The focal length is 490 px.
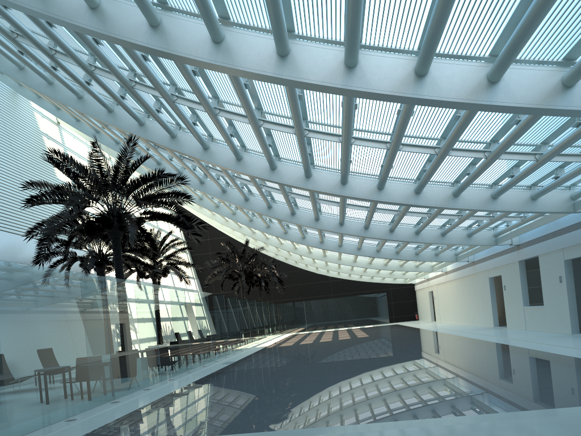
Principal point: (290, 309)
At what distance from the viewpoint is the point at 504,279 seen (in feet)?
66.8

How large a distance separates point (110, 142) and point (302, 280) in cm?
2587

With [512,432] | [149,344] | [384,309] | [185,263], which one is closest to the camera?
[512,432]

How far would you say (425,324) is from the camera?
33183 mm

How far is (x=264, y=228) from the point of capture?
25388 mm

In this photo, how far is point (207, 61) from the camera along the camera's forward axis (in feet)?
22.8

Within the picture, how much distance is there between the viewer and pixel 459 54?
671 centimetres

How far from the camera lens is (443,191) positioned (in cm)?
1267

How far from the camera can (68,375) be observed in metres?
8.85

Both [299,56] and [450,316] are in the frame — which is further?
[450,316]

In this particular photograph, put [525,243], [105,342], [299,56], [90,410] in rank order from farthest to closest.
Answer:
[525,243], [105,342], [90,410], [299,56]

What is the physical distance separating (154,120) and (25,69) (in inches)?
148

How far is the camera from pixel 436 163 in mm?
10200

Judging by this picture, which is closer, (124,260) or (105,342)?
(105,342)

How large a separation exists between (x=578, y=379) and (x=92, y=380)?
28.2ft

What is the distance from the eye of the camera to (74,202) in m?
12.1

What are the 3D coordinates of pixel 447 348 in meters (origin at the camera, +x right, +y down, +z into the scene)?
(4.79, 1.16, 15.04)

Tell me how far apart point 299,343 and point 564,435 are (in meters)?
22.0

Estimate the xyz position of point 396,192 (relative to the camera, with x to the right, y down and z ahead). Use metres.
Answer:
(2.75, -3.05, 12.78)

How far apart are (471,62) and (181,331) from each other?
11283 millimetres

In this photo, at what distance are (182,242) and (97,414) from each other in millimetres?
18630

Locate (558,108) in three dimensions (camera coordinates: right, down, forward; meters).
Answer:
(3.53, -2.66, 6.52)

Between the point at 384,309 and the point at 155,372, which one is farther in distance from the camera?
the point at 384,309
